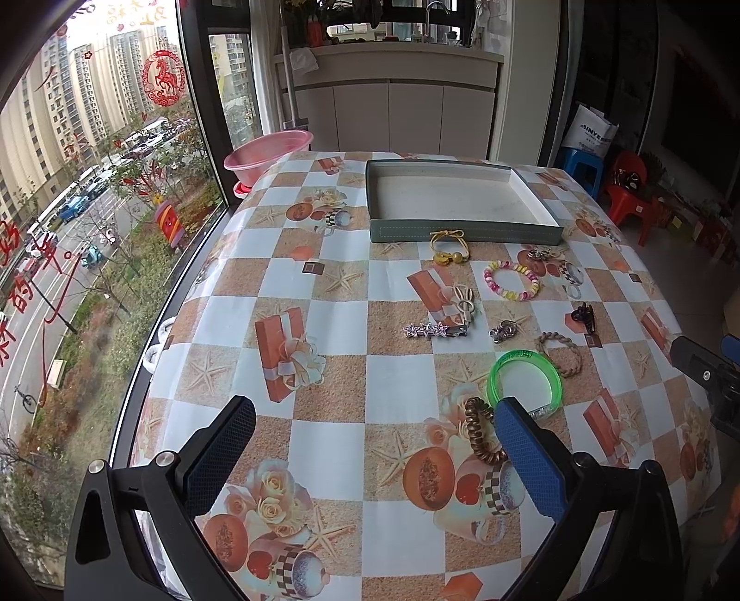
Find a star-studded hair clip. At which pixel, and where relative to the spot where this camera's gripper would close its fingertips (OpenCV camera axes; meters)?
[432, 329], offset (0.058, -0.022, 0.144)

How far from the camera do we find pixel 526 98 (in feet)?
3.155

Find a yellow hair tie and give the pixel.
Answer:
[448, 247]

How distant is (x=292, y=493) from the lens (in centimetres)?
18.6

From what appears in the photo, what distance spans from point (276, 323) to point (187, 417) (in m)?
0.133

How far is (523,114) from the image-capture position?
1036mm

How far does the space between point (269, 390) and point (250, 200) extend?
35.6cm

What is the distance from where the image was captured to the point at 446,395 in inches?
9.31

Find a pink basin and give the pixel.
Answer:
[268,154]

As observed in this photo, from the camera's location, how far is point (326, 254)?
0.349 meters

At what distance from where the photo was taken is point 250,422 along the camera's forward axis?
10.0 centimetres

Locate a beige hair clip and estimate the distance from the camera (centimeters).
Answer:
[465, 301], 29.5 centimeters

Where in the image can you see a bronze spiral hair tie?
(476, 433)

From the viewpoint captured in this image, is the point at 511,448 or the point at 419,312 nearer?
the point at 511,448

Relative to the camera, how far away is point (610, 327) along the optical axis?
269mm

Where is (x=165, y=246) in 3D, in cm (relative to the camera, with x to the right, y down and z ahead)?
(-73.7, -25.0, 79.7)

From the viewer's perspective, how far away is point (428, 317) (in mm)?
288

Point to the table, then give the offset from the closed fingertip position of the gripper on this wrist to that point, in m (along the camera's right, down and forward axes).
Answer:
(323, 370), offset (-0.045, 0.014, 0.124)

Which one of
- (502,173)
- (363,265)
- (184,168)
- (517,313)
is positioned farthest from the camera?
(184,168)

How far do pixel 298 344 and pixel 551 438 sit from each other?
23.5cm

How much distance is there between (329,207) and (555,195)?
0.448 meters

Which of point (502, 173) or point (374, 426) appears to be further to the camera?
point (502, 173)

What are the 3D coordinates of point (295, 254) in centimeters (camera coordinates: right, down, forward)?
(-9.9, -7.9, 34.6)
